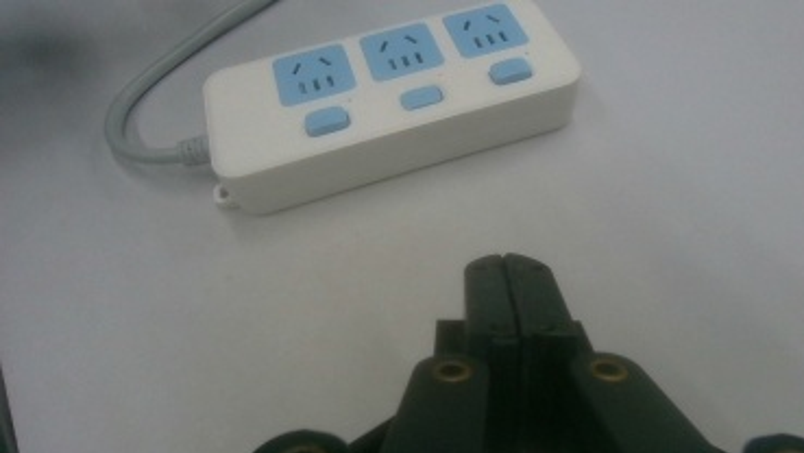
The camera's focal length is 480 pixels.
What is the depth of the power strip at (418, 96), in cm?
21.2
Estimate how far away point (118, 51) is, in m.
0.273
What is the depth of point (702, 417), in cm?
16.9
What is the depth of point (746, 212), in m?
0.210
